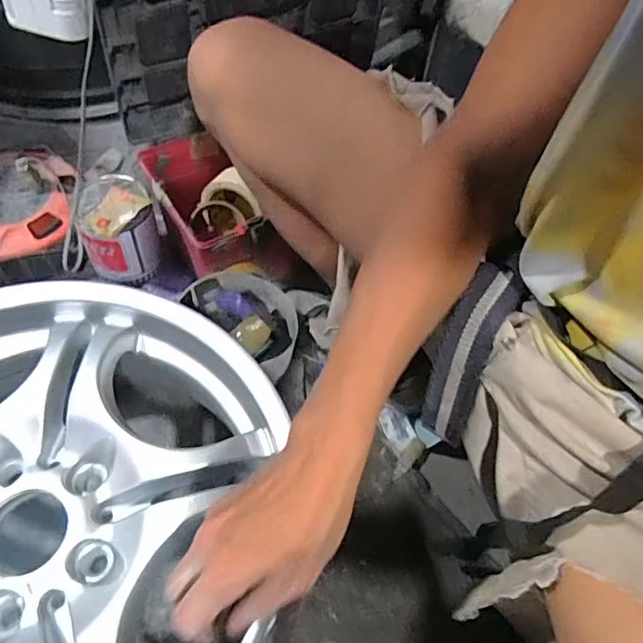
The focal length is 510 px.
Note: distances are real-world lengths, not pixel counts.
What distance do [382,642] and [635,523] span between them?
34.1 centimetres

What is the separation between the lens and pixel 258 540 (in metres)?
0.300

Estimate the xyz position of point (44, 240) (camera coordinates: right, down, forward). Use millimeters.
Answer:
(-379, -111, 699)

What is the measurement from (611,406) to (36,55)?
95.0 centimetres

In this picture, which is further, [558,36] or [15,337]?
[15,337]

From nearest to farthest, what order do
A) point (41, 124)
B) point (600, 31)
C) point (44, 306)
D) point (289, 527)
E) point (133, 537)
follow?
point (600, 31) → point (289, 527) → point (133, 537) → point (44, 306) → point (41, 124)

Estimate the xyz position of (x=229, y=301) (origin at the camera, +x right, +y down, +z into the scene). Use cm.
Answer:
(-12.7, -2.7, 70.9)

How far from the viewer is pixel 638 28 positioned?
0.205 m

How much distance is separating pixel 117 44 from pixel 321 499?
576 mm

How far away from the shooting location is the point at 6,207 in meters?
0.695

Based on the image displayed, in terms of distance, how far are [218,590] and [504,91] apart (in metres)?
0.330

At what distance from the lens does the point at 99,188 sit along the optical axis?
691mm

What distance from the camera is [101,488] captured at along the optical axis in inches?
17.66

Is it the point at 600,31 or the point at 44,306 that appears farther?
the point at 44,306

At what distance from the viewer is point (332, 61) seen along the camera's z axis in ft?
1.462

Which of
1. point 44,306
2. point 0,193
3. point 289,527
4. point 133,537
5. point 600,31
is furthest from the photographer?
point 0,193

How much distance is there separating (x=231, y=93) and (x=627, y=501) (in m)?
0.425

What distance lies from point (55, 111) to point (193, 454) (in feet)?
2.468

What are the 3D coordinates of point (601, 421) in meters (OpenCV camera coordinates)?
(0.186, 0.067, 0.341)

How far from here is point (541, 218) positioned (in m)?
0.302

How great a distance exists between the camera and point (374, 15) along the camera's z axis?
0.775 m

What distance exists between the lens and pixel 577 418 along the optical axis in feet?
1.139

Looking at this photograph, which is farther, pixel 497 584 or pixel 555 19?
pixel 497 584
